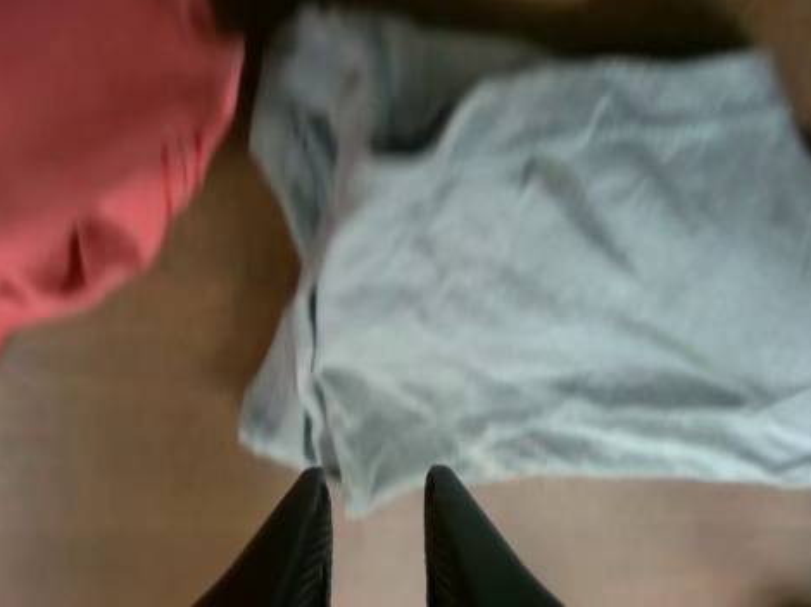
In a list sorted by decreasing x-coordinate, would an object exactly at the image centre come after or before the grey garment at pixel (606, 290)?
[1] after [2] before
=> [1] after
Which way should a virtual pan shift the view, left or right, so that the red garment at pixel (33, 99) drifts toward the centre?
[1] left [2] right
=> [1] left
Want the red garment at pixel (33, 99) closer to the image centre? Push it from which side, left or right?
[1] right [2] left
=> [2] left
